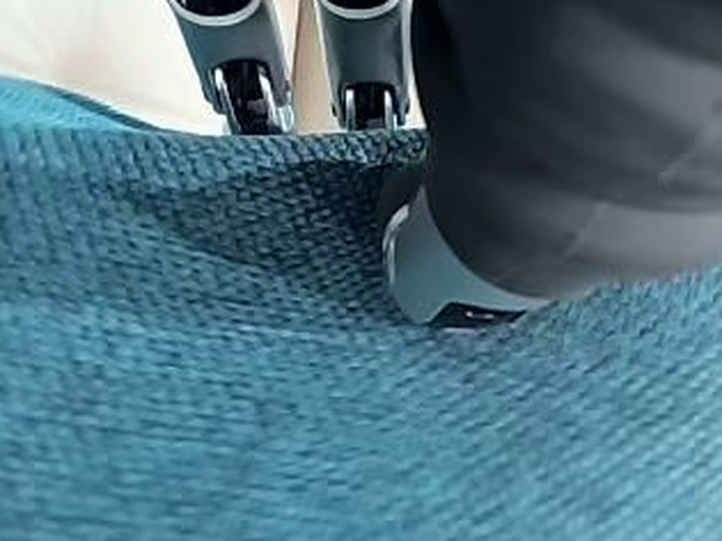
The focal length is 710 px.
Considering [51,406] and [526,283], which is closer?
[526,283]

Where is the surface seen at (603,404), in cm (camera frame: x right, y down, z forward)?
(4.1, 2.3, 11.8)

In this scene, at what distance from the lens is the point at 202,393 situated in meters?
0.12

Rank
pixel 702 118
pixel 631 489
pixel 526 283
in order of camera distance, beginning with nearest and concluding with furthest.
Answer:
pixel 702 118
pixel 526 283
pixel 631 489

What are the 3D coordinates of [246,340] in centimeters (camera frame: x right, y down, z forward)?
(-1.9, 1.2, 12.3)

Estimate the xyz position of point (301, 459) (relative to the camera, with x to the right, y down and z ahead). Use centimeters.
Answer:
(-1.0, 3.1, 11.8)

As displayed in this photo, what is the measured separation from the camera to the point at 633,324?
0.12m

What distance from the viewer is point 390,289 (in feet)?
0.39

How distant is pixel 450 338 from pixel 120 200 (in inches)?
2.47

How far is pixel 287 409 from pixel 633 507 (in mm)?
60

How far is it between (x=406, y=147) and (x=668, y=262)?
2.52 inches

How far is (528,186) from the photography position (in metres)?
0.07

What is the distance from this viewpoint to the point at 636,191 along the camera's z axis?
66 mm

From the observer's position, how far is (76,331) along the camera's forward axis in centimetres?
12.4

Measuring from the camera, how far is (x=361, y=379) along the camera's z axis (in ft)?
0.40

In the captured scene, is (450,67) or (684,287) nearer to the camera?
(450,67)

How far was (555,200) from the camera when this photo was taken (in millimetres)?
72

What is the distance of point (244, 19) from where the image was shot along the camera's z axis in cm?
14.4

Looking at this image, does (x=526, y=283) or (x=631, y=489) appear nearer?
(x=526, y=283)

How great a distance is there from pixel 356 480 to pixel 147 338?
0.139 ft

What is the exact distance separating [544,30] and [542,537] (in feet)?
0.29

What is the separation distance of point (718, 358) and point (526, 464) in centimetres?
3.8

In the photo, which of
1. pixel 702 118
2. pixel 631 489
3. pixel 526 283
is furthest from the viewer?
pixel 631 489
